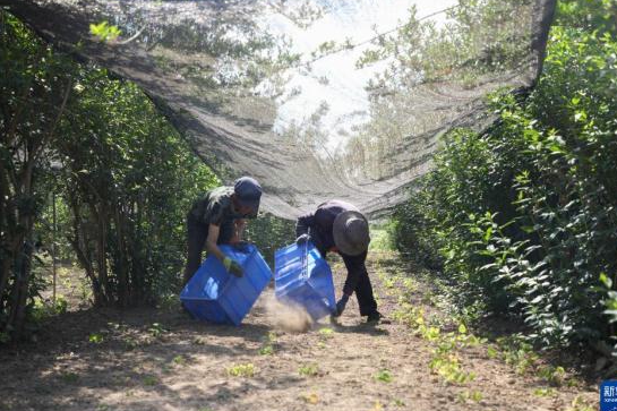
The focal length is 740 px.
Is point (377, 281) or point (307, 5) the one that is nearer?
point (307, 5)

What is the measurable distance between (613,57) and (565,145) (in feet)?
3.78

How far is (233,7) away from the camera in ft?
20.5

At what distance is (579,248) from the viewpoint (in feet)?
16.2

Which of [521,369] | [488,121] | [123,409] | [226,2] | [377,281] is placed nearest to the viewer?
[123,409]

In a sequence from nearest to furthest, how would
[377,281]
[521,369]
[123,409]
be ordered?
[123,409], [521,369], [377,281]

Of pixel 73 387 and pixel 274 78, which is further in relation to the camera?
pixel 274 78

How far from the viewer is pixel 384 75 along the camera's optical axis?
6.56 metres

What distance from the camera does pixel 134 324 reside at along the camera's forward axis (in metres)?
7.21

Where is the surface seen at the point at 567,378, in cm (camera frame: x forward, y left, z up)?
(502, -176, -118)

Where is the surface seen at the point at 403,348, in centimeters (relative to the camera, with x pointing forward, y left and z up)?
(618, -79, -119)

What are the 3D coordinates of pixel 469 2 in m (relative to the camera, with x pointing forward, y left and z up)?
(5.78, -1.25, 1.58)

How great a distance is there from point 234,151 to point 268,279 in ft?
4.54

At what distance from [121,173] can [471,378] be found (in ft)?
14.3

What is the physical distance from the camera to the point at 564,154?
5.13 metres

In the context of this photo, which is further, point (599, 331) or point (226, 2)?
point (226, 2)

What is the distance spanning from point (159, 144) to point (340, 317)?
2766 millimetres

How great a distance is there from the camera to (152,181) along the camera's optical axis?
27.0 feet

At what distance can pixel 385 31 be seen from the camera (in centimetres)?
626

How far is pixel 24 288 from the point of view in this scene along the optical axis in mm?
6046

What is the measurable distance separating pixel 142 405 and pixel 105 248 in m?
3.85

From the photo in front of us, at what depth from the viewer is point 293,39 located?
6465 mm

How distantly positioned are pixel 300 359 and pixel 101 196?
312cm
